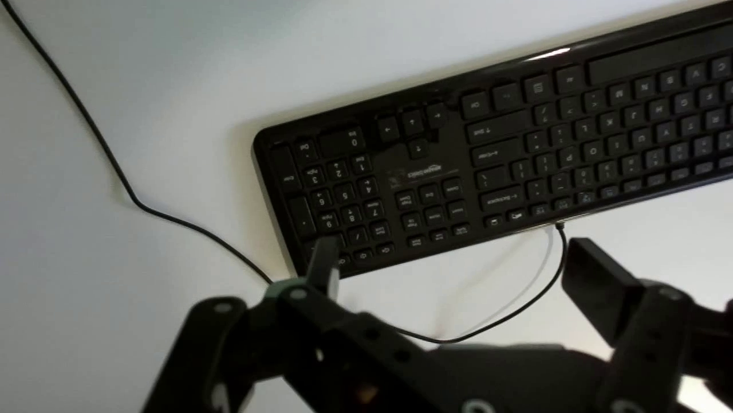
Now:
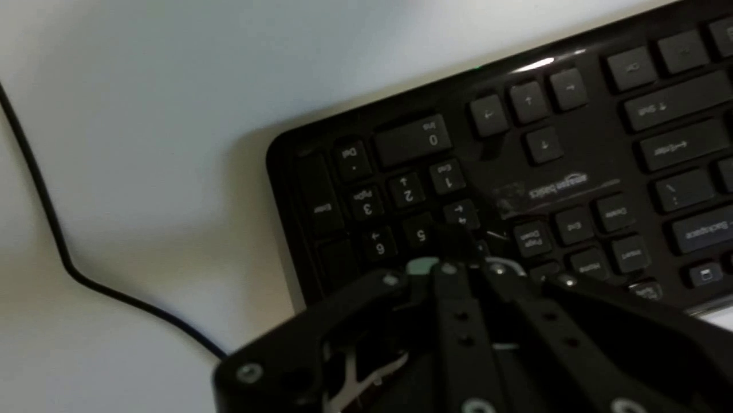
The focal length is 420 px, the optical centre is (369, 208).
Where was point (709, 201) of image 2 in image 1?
[503, 184]
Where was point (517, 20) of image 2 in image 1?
[415, 61]
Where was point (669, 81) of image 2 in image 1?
[495, 114]
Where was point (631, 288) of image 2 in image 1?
[454, 228]
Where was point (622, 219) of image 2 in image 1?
[455, 192]
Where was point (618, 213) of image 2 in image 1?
[453, 188]
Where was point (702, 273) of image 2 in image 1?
[492, 221]
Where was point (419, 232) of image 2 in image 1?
[344, 193]
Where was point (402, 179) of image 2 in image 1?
[335, 164]
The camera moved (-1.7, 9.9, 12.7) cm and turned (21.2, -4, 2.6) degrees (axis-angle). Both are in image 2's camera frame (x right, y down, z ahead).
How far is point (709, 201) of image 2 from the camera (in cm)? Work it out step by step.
In image 1: (503, 184)
Lens distortion: small
With the camera's turn undone = (503, 184) rotated by (-21.2, 4, -2.6) degrees = (546, 338)
Disparity in x = 546 - 709 = -163 px
Pixels from centre = 546 - 369 = 177 px
Depth = (focal length * move right - pixels from centre * move ahead) / disparity = (420 * (-1.7) - 177 * 12.7) / (-163) = (-714 - 2247.9) / (-163) = -2961.9 / (-163) = 18.2 cm
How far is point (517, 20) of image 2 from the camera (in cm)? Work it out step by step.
In image 1: (415, 61)
Lens distortion: small
With the camera's turn undone = (415, 61) rotated by (-21.2, 4, -2.6) degrees = (439, 219)
Disparity in y = 219 - 20 = 199 px
Pixels from centre = 219 - 208 = 11 px
Depth = (focal length * move down - pixels from centre * move ahead) / disparity = (420 * 9.9 - 11 * 12.7) / 199 = (4158 - 139.7) / 199 = 4018.3 / 199 = 20.2 cm
